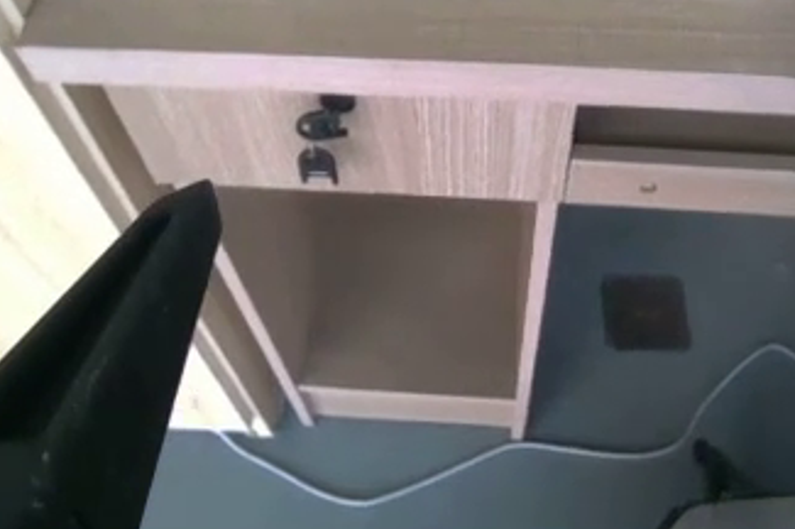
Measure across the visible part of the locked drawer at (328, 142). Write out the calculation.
True size: about 28.2 cm
Endpoints: (133, 135), (569, 152)
Apparent size = sqrt((569 - 133)^2 + (152 - 135)^2) = 436 px
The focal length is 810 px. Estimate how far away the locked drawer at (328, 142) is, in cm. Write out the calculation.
Depth = focal length * true size / apparent size = 810 * 28.2 / 436 = 52.4 cm
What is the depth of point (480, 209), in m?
1.090
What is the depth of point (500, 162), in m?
0.526
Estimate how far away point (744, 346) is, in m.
1.097
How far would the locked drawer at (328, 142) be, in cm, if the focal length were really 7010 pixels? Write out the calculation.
Depth = focal length * true size / apparent size = 7010 * 28.2 / 436 = 453.4 cm
